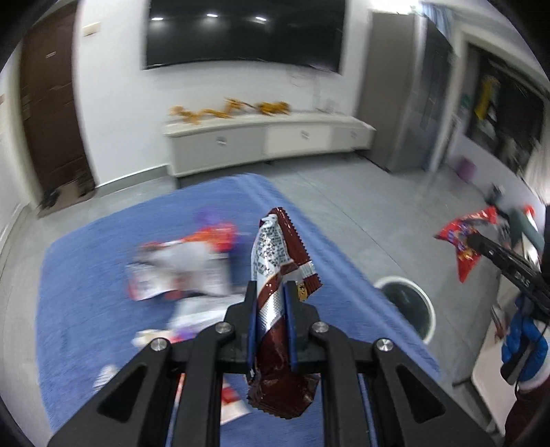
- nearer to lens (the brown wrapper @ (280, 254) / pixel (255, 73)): the brown wrapper @ (280, 254)
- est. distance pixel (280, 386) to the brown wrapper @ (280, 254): 81 mm
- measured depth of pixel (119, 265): 307 mm
